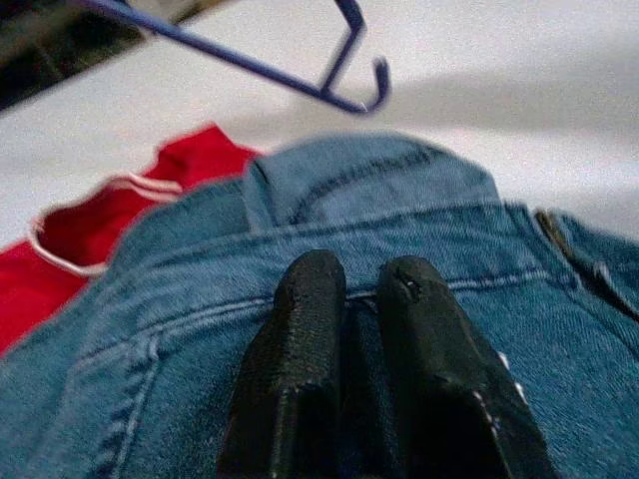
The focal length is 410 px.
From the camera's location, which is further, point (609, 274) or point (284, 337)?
point (609, 274)

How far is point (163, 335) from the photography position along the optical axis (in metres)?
0.100

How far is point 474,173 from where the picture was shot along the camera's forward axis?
0.146 metres

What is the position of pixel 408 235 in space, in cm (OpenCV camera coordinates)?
(2.6, -0.1, 12.2)

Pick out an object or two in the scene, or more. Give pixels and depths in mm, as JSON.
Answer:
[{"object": "denim", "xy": [399, 181], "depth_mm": 144}]

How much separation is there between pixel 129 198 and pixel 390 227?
0.198 metres

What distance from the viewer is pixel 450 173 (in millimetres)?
146

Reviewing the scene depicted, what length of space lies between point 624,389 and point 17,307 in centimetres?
28.9

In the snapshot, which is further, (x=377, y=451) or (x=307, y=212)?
(x=307, y=212)

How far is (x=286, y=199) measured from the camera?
146 mm

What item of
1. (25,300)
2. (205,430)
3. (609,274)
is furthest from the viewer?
(25,300)

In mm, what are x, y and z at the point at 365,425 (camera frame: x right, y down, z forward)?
(9, 39, 83)

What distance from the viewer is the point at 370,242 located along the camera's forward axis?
120 mm

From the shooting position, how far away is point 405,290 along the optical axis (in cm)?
7.6

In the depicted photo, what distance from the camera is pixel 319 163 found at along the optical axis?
0.152 meters

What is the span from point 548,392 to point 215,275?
87 mm

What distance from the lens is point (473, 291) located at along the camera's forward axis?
111mm

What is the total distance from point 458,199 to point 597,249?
0.043 meters
